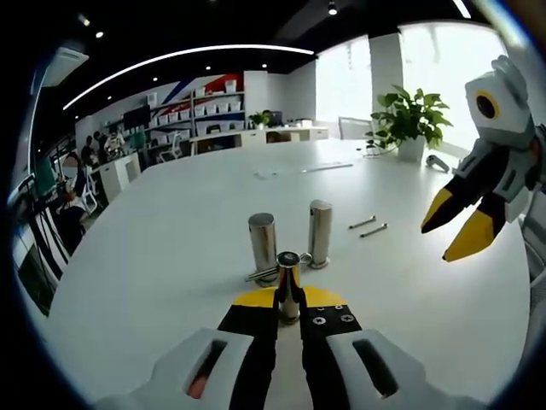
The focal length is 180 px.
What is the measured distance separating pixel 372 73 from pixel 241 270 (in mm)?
3361

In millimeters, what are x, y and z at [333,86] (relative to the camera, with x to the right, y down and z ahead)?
(1080, -2716, 3272)

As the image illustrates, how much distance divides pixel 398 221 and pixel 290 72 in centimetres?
617.4

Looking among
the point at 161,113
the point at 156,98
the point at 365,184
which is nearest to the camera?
the point at 365,184

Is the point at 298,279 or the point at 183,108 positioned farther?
the point at 183,108

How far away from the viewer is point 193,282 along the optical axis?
0.150m

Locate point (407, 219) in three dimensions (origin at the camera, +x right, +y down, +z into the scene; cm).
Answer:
(19.2, 1.7, 23.9)

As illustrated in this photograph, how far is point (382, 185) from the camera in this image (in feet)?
1.213

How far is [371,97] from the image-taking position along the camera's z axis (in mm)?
2525

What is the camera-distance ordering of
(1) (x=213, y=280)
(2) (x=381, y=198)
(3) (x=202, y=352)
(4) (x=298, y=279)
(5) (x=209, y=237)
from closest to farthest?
(3) (x=202, y=352) → (4) (x=298, y=279) → (1) (x=213, y=280) → (5) (x=209, y=237) → (2) (x=381, y=198)

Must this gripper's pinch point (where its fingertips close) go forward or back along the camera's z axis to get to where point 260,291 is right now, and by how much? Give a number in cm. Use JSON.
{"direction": "back", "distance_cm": 1.9}

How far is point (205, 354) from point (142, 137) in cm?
438.2

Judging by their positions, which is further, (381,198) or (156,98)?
(156,98)

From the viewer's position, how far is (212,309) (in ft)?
0.410

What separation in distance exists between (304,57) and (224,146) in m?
3.389

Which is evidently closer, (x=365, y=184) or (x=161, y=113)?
(x=365, y=184)

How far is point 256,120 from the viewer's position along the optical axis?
3048 mm

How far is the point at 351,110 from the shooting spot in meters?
3.060

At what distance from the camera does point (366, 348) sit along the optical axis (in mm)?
47

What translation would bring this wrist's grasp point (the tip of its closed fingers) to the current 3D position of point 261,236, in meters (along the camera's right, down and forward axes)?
(-0.021, -0.039, 0.011)

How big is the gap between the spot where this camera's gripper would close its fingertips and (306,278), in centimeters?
4.5

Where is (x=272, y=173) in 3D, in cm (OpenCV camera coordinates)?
(-3.2, -8.7, 44.6)

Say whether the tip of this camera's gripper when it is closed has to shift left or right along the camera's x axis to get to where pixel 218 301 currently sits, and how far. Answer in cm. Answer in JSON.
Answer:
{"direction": "left", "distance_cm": 6.1}

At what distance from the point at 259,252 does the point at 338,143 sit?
1031mm

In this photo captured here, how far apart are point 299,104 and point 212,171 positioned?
508.9 centimetres

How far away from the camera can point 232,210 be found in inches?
11.02

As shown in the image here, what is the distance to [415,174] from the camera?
0.471 meters
